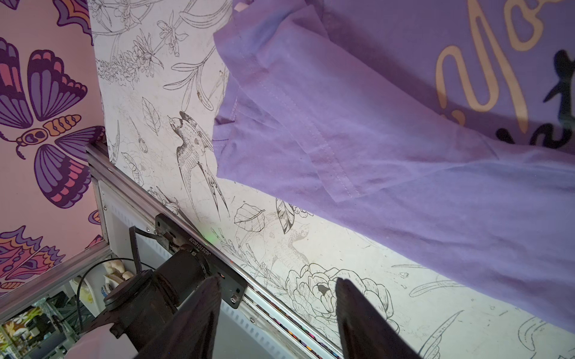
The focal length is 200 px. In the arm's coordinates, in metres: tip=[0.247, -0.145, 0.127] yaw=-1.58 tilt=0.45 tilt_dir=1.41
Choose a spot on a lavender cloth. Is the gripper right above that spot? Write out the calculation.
Lavender cloth: at (324, 137)
Spot straight below the gripper: (330, 185)
Offset right in the picture ~ -0.009 m
Offset up in the picture ~ 0.042 m
Picture right, in the arm's axes = (cos(yaw), sin(yaw)) = (cos(-1.58), sin(-1.58)) = (-0.009, -1.000)
Picture up, in the arm's axes = (-sin(yaw), cos(yaw)) = (1.000, -0.009)
Move = offset right * picture right + offset up * picture up = -0.009 * (-0.009, -1.000) + 0.042 * (1.000, -0.009) = (0.042, 0.009) m
Goal = tip + move = (0.247, -0.145) + (0.042, 0.009) = (0.289, -0.136) m
Length of the move = sqrt(0.042**2 + 0.009**2) = 0.043 m
Lined up (within 0.02 m)? 0.043 >= 0.02, so no
